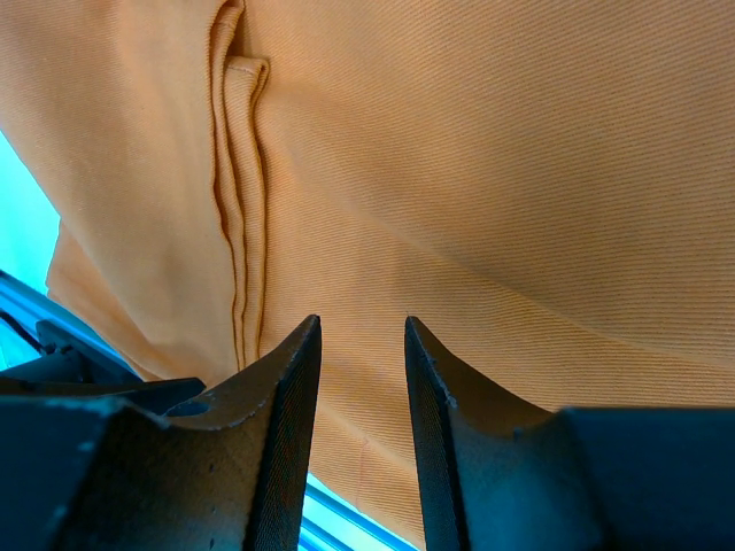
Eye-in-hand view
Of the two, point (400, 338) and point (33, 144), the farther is point (33, 144).
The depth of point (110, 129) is 25.8 cm.
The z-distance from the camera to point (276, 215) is 21.6 cm.
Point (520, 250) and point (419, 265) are 4.1 cm apart.
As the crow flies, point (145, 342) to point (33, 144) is 14.0 cm.
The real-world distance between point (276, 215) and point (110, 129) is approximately 12.6 cm.
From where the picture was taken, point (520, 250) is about 14.4 cm away.
